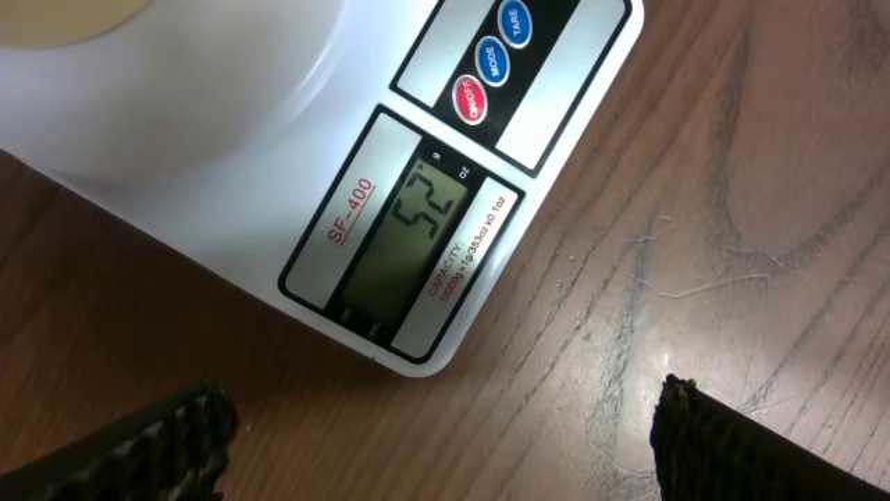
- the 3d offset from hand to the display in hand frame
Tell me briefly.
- 18 millimetres left, 1 millimetre up and 59 millimetres forward.
